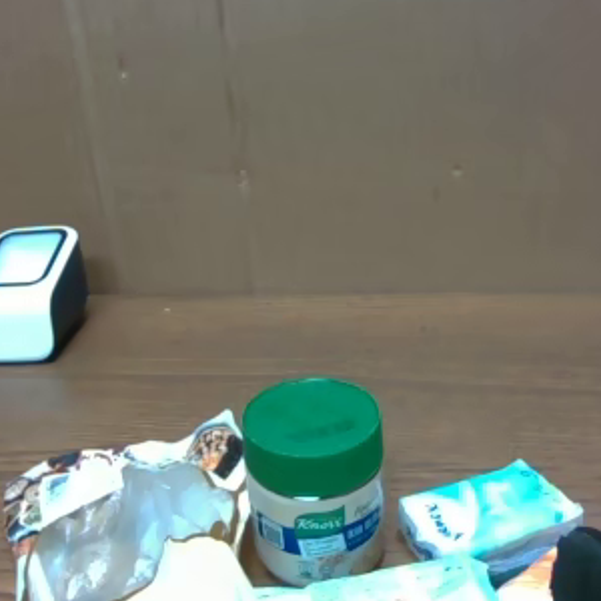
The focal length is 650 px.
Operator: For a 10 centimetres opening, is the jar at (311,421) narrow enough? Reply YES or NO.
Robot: YES
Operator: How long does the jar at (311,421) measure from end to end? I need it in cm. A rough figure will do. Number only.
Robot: 9
